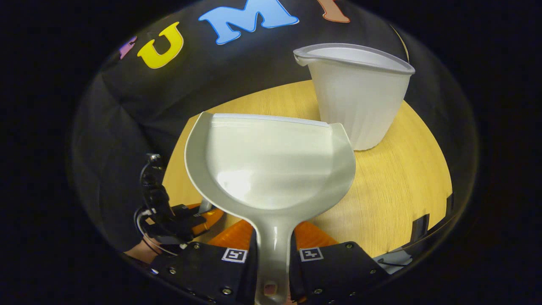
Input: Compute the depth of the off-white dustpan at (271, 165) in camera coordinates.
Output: 6.5in
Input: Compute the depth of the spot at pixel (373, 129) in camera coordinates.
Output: 7.2in
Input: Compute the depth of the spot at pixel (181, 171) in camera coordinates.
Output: 15.4in
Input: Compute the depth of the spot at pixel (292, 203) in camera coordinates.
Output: 5.7in
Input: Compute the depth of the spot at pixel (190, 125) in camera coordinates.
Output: 22.3in
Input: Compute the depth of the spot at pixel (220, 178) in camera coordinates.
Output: 6.0in
